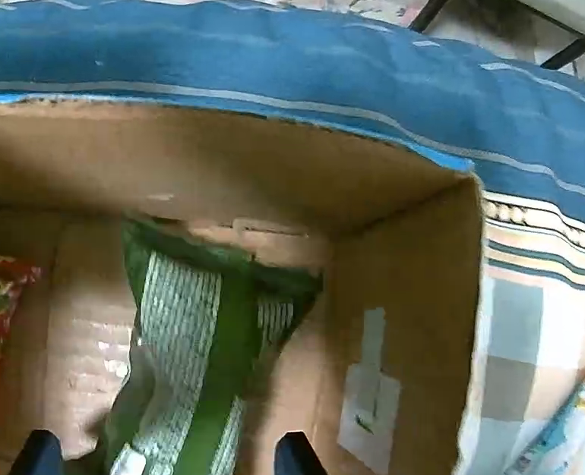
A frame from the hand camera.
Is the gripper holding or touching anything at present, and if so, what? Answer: The gripper does not appear to be holding anything, as its two dark tips are apart at the bottom edge of the view.
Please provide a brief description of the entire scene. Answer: An open cardboard box contains a shiny green packet, with part of a red item visible at the left edge. The box rests on fabric with a blue striped band and a checked area, and two dark gripper tips appear at the bottom of the view.
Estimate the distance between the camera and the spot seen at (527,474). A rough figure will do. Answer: 21 cm
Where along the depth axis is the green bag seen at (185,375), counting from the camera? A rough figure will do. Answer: 14 cm
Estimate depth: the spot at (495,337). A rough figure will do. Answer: 22 cm
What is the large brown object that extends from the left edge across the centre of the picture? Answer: An open cardboard box
